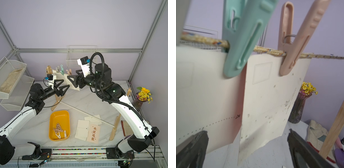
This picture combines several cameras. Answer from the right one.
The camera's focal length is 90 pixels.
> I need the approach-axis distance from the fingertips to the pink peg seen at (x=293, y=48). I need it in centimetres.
Approx. 2.1cm
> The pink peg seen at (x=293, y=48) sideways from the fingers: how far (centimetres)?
3.7cm right
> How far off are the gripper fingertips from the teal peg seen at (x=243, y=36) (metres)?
Approx. 0.086m
